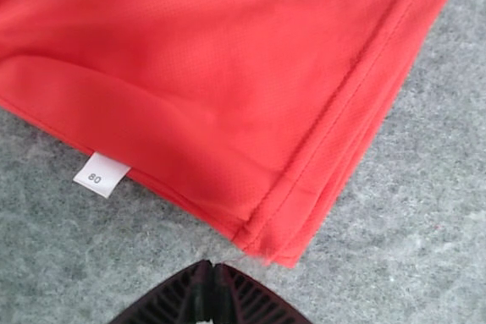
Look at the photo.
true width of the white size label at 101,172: 0.016 metres
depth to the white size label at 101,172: 0.164 metres
